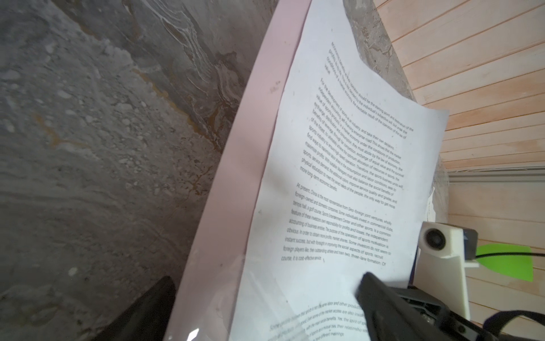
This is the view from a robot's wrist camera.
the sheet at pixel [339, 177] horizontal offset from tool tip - 6.4 centimeters right.
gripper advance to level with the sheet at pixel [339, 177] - 8.4 centimeters.
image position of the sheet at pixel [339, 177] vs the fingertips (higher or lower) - Higher.
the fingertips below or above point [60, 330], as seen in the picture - Above.
